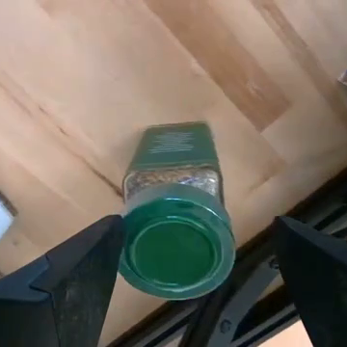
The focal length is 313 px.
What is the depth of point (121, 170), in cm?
21.2
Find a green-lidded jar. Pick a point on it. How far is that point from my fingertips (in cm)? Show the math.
Where the fingertips would meet: pixel (199, 227), depth ≈ 10.9 cm
Green-lidded jar: pixel (173, 231), depth ≈ 10.6 cm
Forward = object depth - fingertip depth = 10.6 - 10.9 = -0.3 cm
Right of the fingertips ≈ -0.9 cm
Down from the fingertips ≈ 0.1 cm
Total distance = √(forward² + right² + down²) = √((-0.3)² + (-0.9)² + 0.1²) = 1.0 cm
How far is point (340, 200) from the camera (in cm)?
19.9
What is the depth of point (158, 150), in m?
0.150
